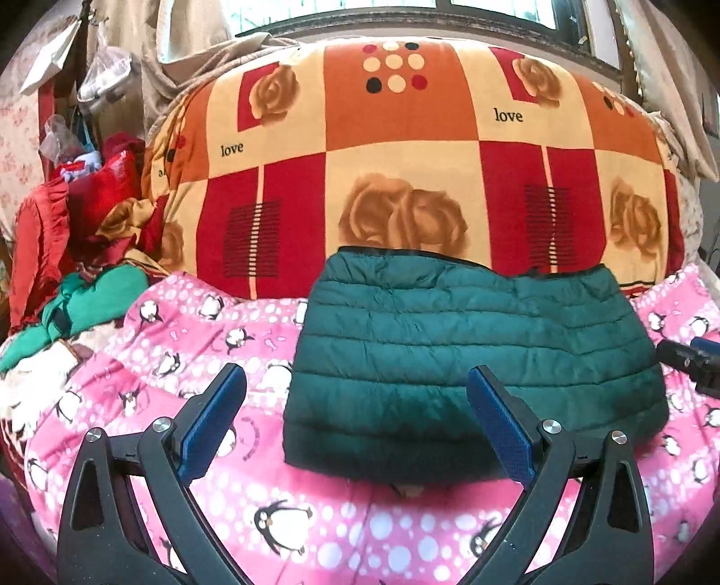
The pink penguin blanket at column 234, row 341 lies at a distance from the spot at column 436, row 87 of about 52.5 centimeters.
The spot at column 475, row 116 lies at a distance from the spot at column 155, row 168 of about 66.9 centimeters.
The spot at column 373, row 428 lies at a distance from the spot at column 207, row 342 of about 28.6 centimeters.
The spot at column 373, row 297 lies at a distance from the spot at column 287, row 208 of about 26.1 centimeters.
